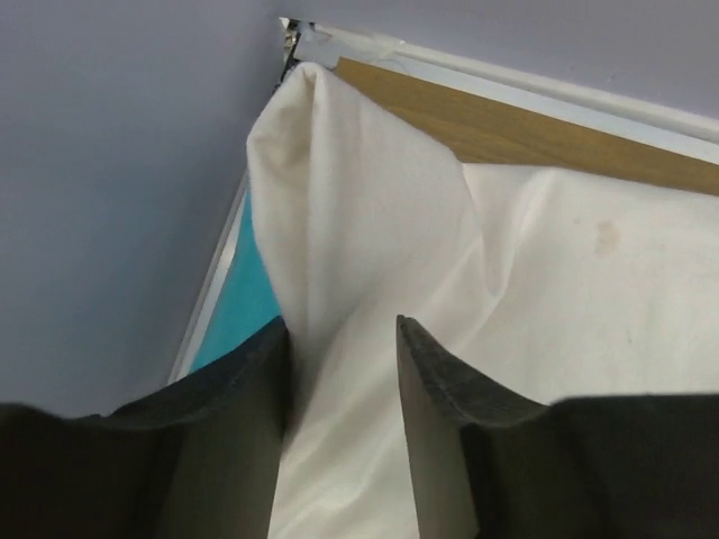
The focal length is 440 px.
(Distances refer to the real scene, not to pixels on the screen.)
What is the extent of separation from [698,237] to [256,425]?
214 millimetres

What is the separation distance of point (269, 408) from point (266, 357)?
0.01 m

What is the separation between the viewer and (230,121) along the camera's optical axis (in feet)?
0.95

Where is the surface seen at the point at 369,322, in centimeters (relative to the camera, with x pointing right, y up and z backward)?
(0.2, -1.7, -16.0)

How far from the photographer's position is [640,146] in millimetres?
245

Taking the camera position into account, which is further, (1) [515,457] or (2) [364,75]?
(2) [364,75]

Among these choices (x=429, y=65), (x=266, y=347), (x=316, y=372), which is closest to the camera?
(x=266, y=347)

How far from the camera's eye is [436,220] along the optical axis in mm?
188

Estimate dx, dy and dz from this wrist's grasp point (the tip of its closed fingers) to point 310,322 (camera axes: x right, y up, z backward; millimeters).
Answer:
(-11, 1, 7)

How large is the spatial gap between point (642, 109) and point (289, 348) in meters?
0.24

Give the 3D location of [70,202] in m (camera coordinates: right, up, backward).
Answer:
(-0.133, 0.033, -0.198)

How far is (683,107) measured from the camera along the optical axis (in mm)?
237

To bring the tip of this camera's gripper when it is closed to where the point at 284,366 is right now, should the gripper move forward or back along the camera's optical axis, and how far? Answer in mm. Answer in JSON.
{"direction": "back", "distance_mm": 26}

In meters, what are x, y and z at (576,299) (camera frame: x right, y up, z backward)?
(0.102, -0.011, -0.207)

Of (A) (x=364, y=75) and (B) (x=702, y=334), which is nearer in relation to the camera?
(B) (x=702, y=334)

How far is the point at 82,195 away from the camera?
7.98 inches

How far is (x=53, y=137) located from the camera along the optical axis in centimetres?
17.9

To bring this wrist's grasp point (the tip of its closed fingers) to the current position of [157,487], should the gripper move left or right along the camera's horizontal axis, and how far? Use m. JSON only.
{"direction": "left", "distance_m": 0.020}

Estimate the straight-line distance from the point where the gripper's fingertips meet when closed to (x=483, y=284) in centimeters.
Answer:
9.2

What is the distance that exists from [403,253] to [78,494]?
14.3cm

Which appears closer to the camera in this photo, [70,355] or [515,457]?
[515,457]

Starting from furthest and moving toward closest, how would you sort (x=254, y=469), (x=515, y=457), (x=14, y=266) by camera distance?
(x=14, y=266) > (x=254, y=469) > (x=515, y=457)

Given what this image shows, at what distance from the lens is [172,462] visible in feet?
0.17

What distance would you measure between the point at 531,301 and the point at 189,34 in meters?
0.22

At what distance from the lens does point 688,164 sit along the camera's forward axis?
23.9cm

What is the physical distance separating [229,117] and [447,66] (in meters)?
0.14

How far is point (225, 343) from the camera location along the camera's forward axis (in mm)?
248
